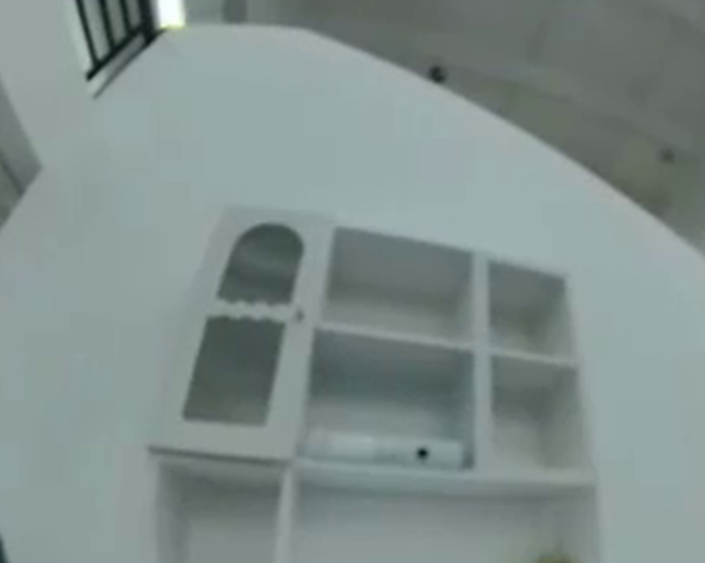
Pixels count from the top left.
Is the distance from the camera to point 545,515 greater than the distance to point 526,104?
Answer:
no
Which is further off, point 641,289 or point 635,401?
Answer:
point 641,289
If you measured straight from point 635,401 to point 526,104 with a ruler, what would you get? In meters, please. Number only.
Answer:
4.566
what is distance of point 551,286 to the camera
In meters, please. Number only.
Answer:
1.151
